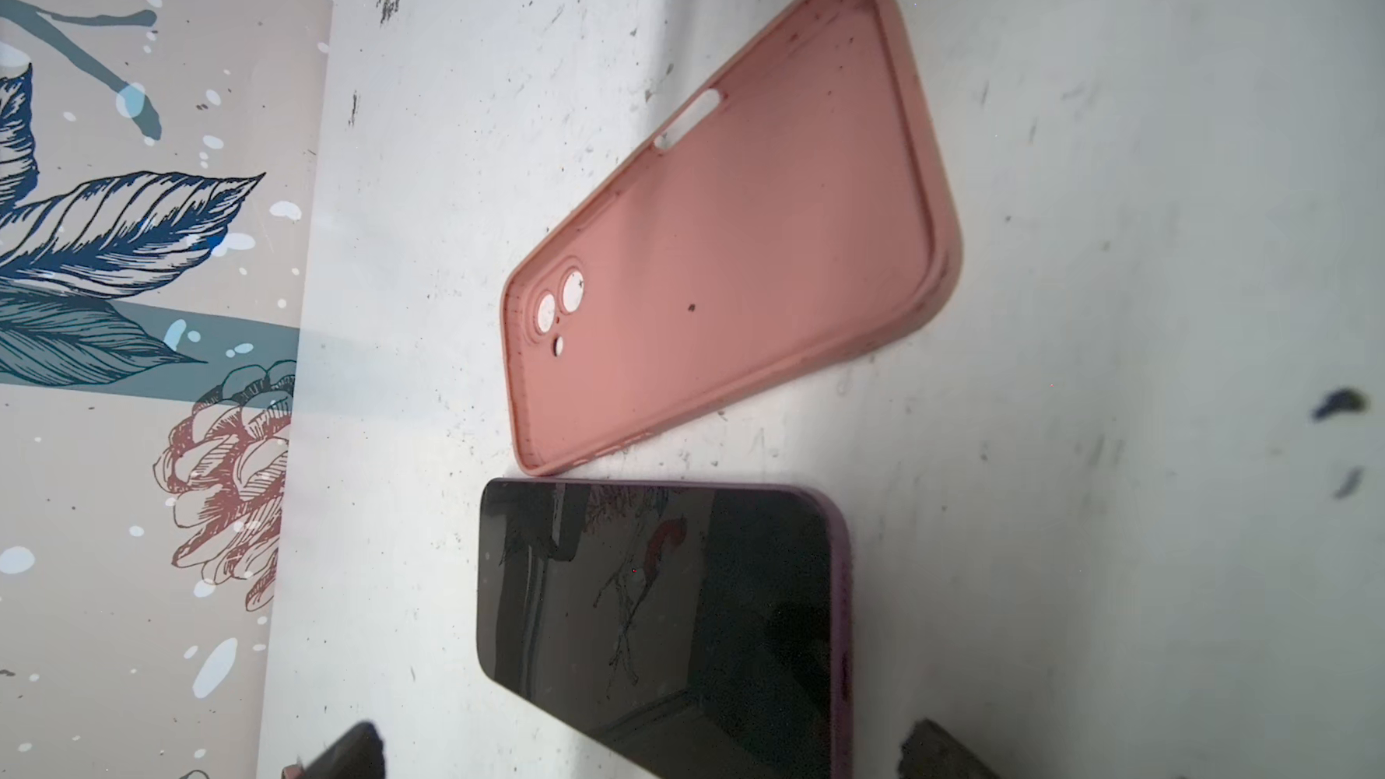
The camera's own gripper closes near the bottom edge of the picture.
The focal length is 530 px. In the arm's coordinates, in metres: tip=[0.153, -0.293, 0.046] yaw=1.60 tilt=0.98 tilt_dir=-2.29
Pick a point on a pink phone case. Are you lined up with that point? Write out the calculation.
Pink phone case: at (759, 249)
Going straight down, the gripper lands at: (747, 706)
Gap right in the image ≈ 0.005 m
Gap up in the image ≈ 0.100 m
Image right, in the arm's axes = (cos(yaw), sin(yaw)) = (cos(1.60), sin(1.60)) = (-0.029, 1.000)
Image up, in the arm's axes = (-sin(yaw), cos(yaw)) = (-1.000, -0.029)
Move = gap right × image right + gap up × image up = 0.005 × (-0.029, 1.000) + 0.100 × (-1.000, -0.029) = (-0.100, 0.002) m
Target = tip + move = (0.153, -0.293) + (-0.100, 0.002) = (0.053, -0.291) m
Length of the move = √((-0.100)² + 0.002²) = 0.100 m
Lined up (within 0.02 m)? 0.100 ≥ 0.02, so no
